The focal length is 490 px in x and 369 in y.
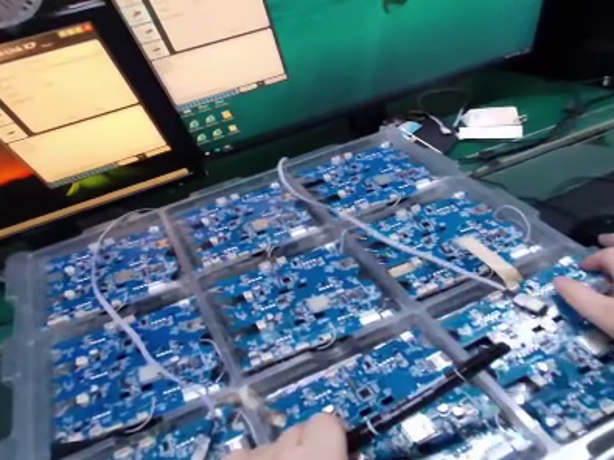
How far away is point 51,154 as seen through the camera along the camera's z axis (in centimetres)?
53.3

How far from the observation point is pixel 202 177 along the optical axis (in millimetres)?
649

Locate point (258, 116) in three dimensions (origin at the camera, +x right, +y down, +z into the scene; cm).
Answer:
(-6.1, -19.0, 59.8)

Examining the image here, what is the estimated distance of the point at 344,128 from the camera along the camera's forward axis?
28.77 inches

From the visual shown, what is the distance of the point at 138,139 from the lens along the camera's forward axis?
55.8 centimetres

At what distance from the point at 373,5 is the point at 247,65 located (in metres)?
0.172

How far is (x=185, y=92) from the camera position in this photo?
53.0cm

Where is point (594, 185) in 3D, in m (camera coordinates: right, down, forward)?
(0.362, -0.077, 0.611)

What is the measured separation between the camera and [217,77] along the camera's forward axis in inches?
20.73

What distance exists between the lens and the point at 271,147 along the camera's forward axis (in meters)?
0.703

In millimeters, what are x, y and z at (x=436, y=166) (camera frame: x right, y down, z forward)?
(143, -95, 535)

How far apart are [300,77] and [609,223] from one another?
1.354 ft

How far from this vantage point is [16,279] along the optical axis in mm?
510

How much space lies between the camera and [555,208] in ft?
1.922
